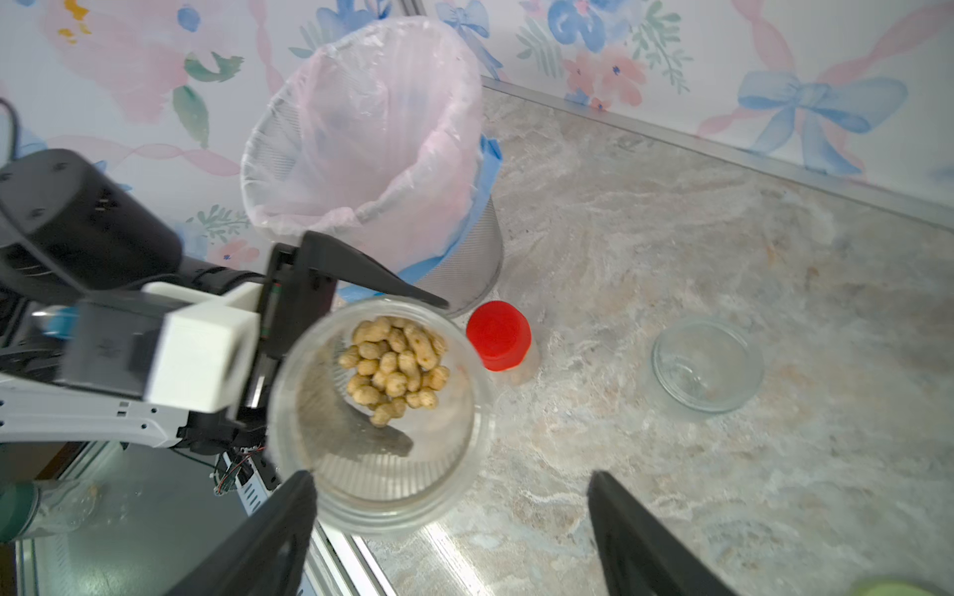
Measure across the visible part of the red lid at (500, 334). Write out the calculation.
Real size: about 7.2 cm
Opposite edges: (483, 305), (518, 364)
Size in the image = sqrt((518 - 483)^2 + (364 - 305)^2) = 69 px
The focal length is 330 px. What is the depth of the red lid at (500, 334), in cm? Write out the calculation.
Distance = focal length * real size / size in the image = 330 * 7.2 / 69 = 34.4 cm
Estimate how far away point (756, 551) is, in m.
0.33
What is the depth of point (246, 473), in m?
0.55
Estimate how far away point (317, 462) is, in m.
0.12
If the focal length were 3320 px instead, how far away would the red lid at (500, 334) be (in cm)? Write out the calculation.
Distance = focal length * real size / size in the image = 3320 * 7.2 / 69 = 346.4 cm
